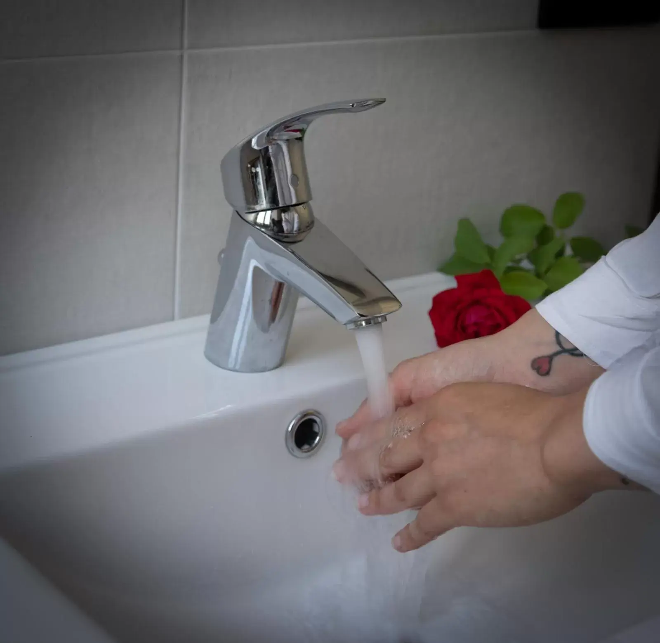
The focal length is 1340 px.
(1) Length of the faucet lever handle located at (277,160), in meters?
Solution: Looks like 0.110 m.
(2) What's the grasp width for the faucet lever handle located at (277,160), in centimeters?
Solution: 5.2 cm wide.
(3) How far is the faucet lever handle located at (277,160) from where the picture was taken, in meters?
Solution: I'd estimate 0.792 m.
